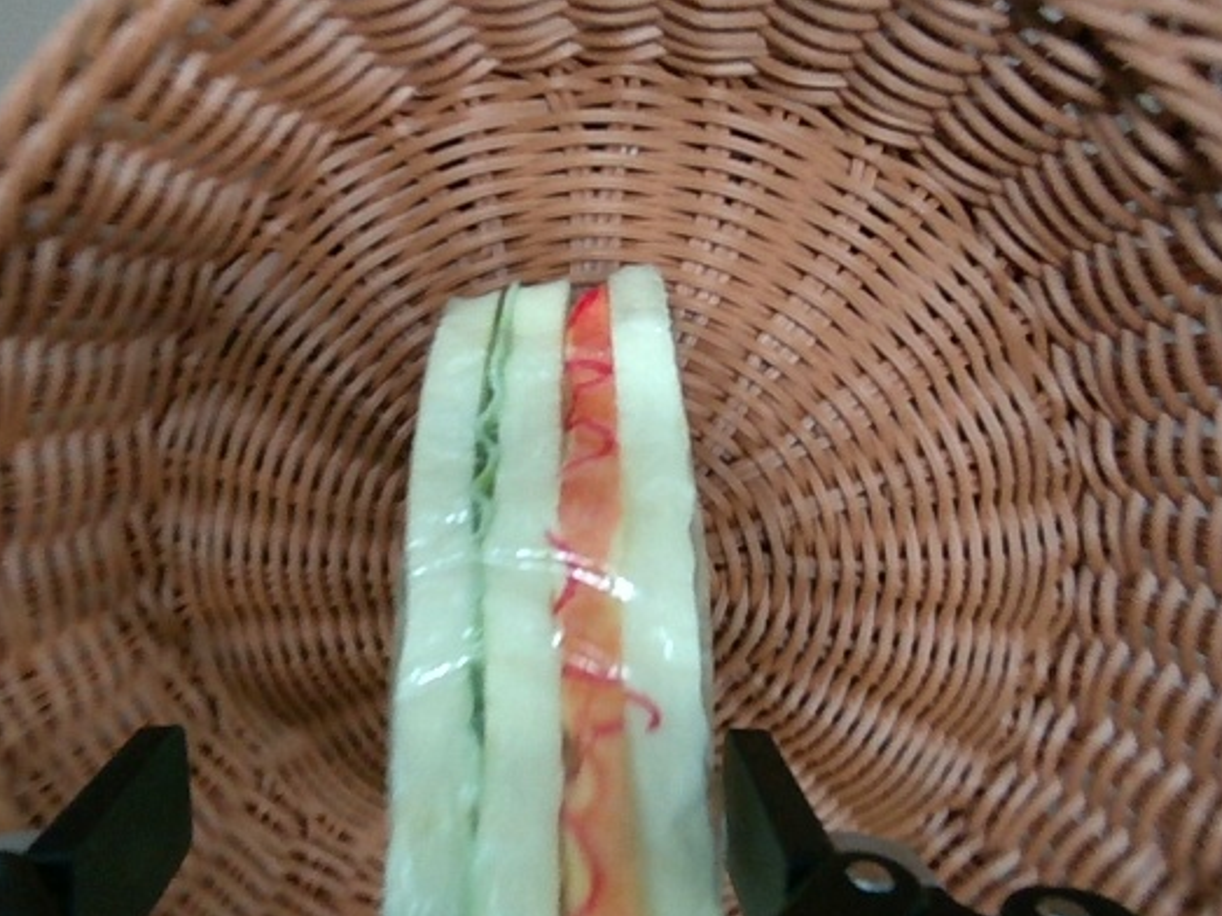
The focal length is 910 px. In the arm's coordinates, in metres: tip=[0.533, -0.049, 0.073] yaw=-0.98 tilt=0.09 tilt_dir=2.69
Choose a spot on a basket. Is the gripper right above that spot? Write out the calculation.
Basket: at (926, 134)
Going straight down, the gripper lands at: (462, 741)
Error right in the image ≈ 0.091 m
Error up in the image ≈ 0.109 m
Image right, in the arm's axes = (cos(yaw), sin(yaw)) = (cos(-0.98), sin(-0.98)) = (0.557, -0.830)
Image up, in the arm's axes = (-sin(yaw), cos(yaw)) = (0.830, 0.557)
Move = error right × image right + error up × image up = 0.091 × (0.557, -0.830) + 0.109 × (0.830, 0.557) = (0.141, -0.015) m
Goal = tip + move = (0.533, -0.049) + (0.141, -0.015) = (0.674, -0.064) m
Length of the move = √(0.141² + (-0.015)²) = 0.142 m
Lined up (within 0.02 m)? 0.142 ≥ 0.02, so no
